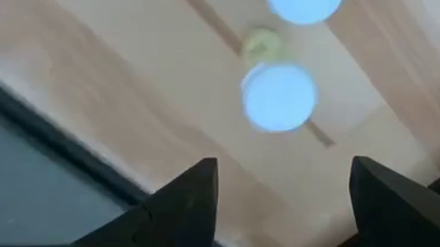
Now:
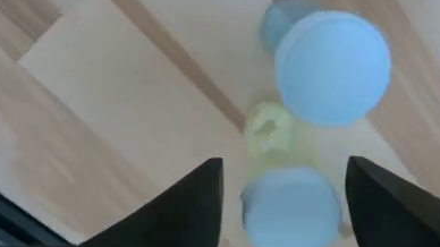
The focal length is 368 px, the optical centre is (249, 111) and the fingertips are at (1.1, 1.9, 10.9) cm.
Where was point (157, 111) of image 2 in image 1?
[168, 37]
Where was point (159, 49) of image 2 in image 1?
out of view
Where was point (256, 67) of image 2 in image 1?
out of view
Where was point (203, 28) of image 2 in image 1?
out of view
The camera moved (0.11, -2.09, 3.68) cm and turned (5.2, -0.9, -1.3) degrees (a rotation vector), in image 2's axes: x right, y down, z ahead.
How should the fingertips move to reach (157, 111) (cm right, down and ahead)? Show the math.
In image 1: (168, 37)
Lens distortion: small
Corrected for the turn = (168, 37) rotated by (-5.2, 0.9, 1.3) degrees = (176, 70)
Parallax in y = 70 − 111 = -41 px
Pixels from centre = 70 − 111 = -41 px
Depth = (focal length × move down − pixels from centre × move ahead) ÷ parallax = (368 × (-2.09) − (-41) × 3.68) ÷ (-41) = (-769.12 − (-150.88)) ÷ (-41) = -618.24 ÷ (-41) = 15.1 cm
Right of the camera = (x − centre x) × depth ÷ focal length = (157 − 249) × 15.1 ÷ 368 = -3.8 cm
Down from the camera = (y − centre y) × depth ÷ focal length = (111 − 111) × 15.1 ÷ 368 = 0.0 cm
From the fingertips = (right, down, depth) − fingertips = (-3.8, 0.0, 15.1) − (1.1, 1.9, 10.9) = (-4.9, -1.9, 4.2) cm
Between the fingers? no
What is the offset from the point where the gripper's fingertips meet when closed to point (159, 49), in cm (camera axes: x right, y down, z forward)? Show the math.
In image 1: out of view, so can't triangulate
Estimated depth ≈ 14.2 cm
Right of the camera = (x − centre x) × depth ÷ focal length = (159 − 249) × 14.2 ÷ 368 = -3.5 cm
Down from the camera = (y − centre y) × depth ÷ focal length = (49 − 111) × 14.2 ÷ 368 = -2.4 cm
From the fingertips = (right, down, depth) − fingertips = (-3.5, -2.4, 14.2) − (1.1, 1.9, 10.9) = (-4.6, -4.3, 3.3) cm
Between the fingers? no
